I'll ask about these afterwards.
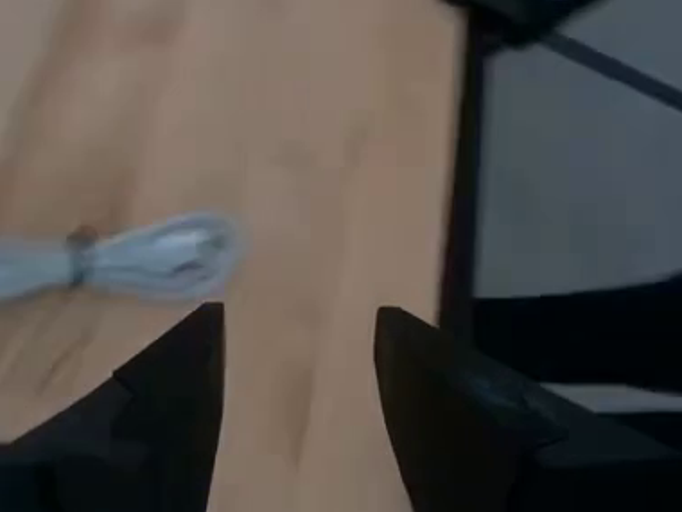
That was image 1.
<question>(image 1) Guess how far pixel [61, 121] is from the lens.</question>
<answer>~231 mm.</answer>
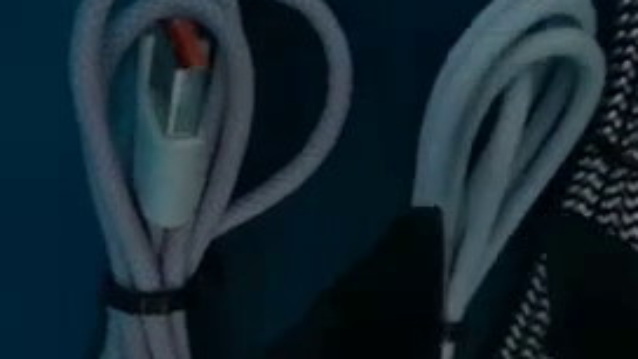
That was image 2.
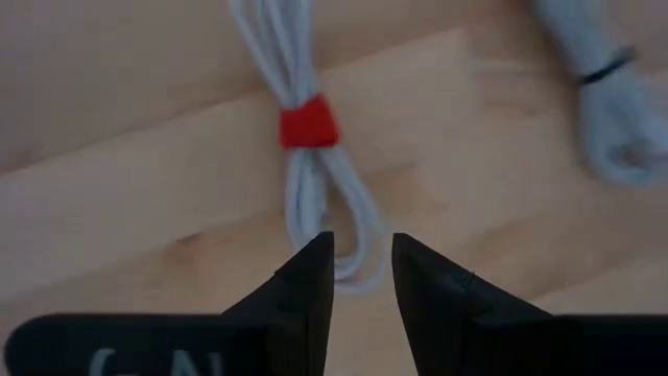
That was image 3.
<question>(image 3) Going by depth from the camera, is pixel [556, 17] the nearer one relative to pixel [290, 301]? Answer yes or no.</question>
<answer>No.</answer>
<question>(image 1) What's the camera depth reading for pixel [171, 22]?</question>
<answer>~265 mm.</answer>
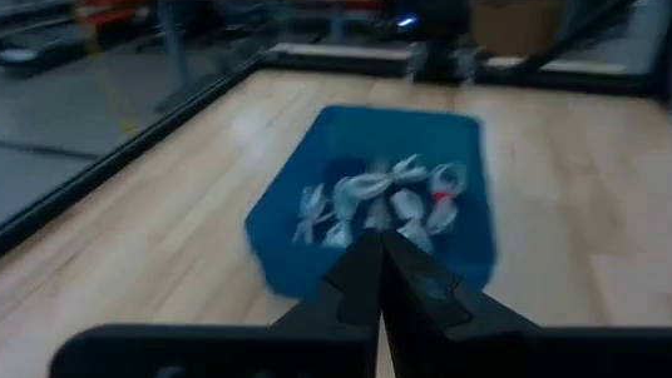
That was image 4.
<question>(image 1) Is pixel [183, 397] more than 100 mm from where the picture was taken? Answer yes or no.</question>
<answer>No.</answer>
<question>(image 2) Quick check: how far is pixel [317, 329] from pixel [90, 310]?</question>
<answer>~77 mm.</answer>
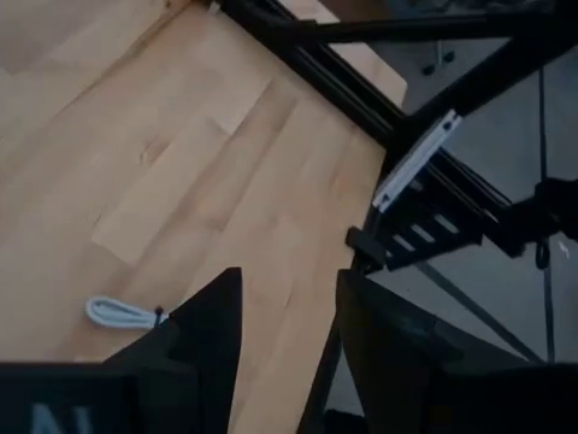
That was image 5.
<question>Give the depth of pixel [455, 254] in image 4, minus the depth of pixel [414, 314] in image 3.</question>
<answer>290 mm.</answer>
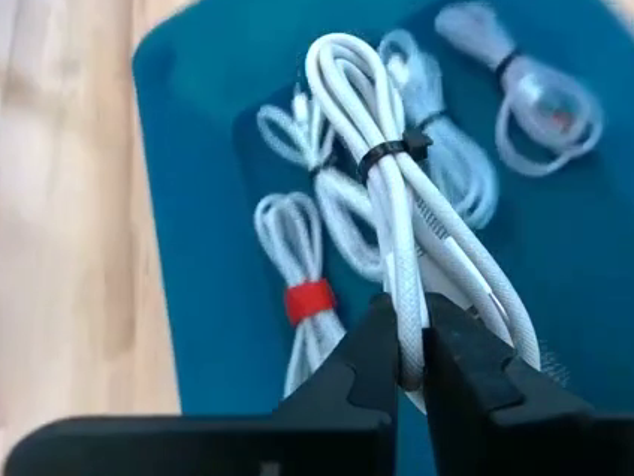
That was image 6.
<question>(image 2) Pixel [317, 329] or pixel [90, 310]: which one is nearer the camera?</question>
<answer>Pixel [317, 329].</answer>
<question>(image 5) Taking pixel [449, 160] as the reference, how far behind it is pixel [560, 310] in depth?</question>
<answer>~1921 mm.</answer>
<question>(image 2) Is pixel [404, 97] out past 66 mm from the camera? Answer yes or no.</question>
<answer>Yes.</answer>
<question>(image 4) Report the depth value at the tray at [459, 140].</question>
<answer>~439 mm.</answer>
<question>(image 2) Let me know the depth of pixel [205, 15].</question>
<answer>~114 mm.</answer>
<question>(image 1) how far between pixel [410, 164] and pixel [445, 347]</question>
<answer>~234 mm.</answer>
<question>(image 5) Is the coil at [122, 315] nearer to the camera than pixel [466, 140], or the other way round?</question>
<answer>The coil at [122, 315].</answer>
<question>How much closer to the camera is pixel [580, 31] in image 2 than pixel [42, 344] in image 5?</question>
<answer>168 mm.</answer>
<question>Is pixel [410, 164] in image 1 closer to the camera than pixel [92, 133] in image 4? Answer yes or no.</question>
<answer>Yes.</answer>
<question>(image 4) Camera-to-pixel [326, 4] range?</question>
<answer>~2351 mm.</answer>
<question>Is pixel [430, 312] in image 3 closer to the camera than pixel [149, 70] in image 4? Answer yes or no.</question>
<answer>Yes.</answer>
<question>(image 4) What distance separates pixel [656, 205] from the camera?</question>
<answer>~450 mm.</answer>
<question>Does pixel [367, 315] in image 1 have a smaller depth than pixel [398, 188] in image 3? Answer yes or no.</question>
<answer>No.</answer>
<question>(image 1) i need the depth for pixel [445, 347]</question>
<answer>~90 mm.</answer>
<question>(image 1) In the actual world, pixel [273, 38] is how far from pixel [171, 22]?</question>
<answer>~53 mm.</answer>
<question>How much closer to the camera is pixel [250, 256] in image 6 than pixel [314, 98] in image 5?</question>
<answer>319 mm.</answer>
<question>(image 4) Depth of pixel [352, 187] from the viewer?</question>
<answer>~399 mm.</answer>
